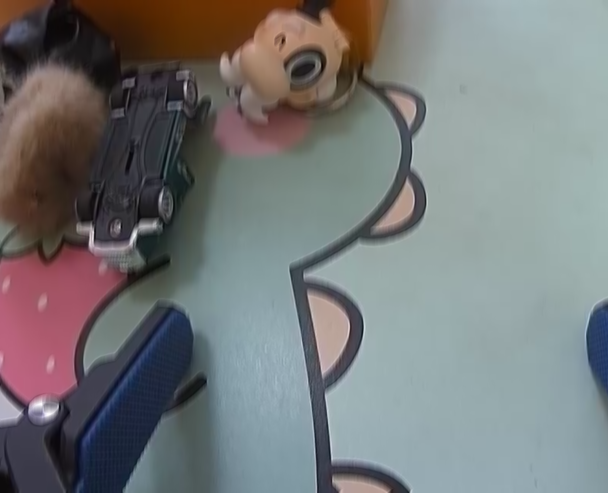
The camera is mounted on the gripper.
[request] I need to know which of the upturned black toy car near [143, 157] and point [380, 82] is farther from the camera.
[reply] Point [380, 82].
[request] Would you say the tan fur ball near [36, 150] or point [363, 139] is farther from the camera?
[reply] Point [363, 139] is the more distant one.
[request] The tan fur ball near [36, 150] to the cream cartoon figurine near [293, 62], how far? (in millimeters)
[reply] That's roughly 85 mm.
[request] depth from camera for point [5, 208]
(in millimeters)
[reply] I'd say 132 mm.
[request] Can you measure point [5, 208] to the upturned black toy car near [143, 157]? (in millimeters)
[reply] It comes to 53 mm.
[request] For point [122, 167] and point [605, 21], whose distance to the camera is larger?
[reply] Farther: point [605, 21]
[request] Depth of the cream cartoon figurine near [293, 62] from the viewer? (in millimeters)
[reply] Approximately 139 mm.
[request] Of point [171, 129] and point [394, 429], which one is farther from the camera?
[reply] Point [171, 129].
